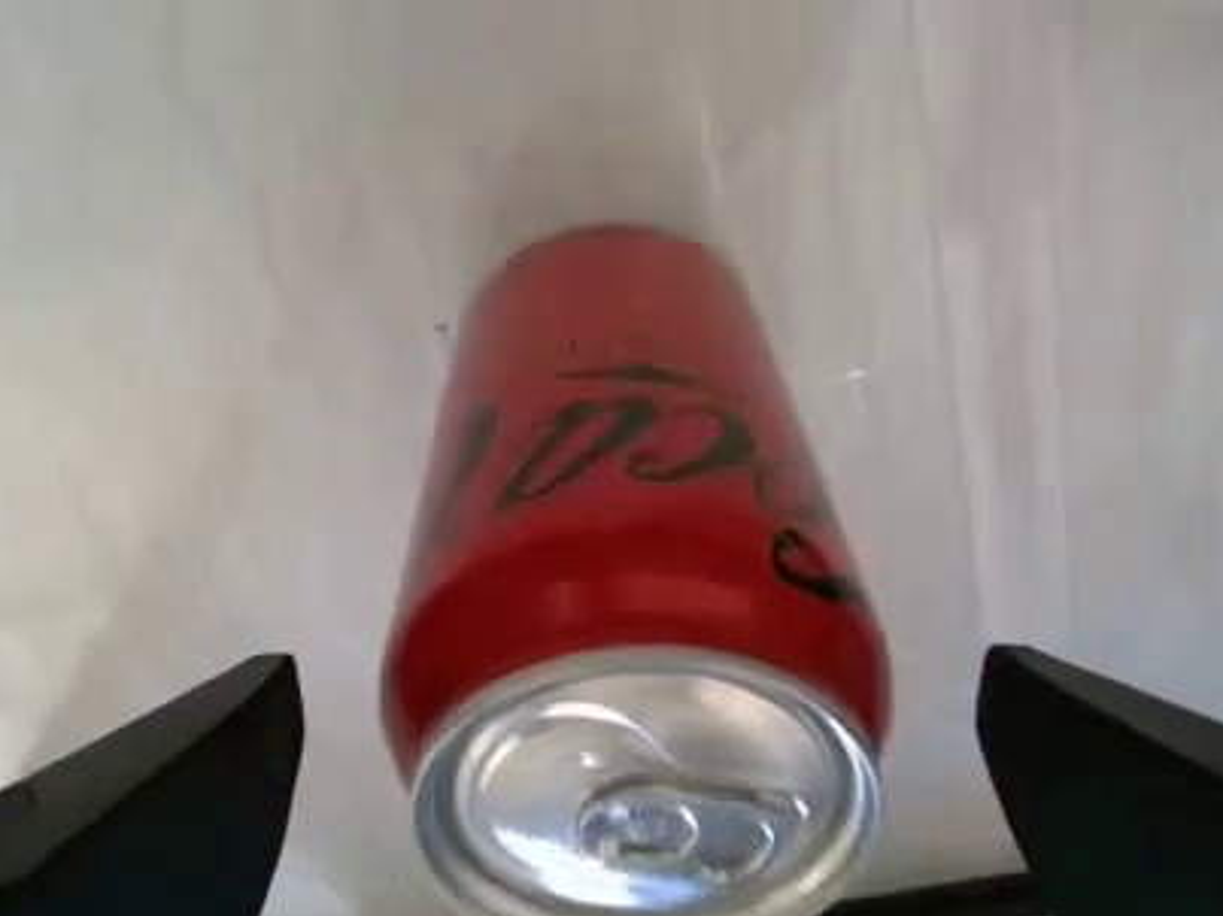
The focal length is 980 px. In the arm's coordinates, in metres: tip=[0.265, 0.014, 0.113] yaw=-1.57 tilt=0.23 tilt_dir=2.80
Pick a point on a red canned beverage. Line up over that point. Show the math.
Red canned beverage: at (629, 729)
Spot straight below the gripper: (647, 705)
Offset right in the image: about -0.002 m
Offset up in the image: about -0.001 m
Image right, in the arm's axes = (cos(yaw), sin(yaw)) = (cos(-1.57), sin(-1.57)) = (0.001, -1.000)
Image up, in the arm's axes = (-sin(yaw), cos(yaw)) = (1.000, 0.001)
Move = offset right * image right + offset up * image up = -0.002 * (0.001, -1.000) + (-0.001) * (1.000, 0.001) = (-0.001, 0.002) m
Goal = tip + move = (0.265, 0.014) + (-0.001, 0.002) = (0.264, 0.016) m
Length of the move = sqrt((-0.001)^2 + 0.002^2) = 0.002 m
Lined up to begin with (within 0.02 m)? 0.002 < 0.02, so yes
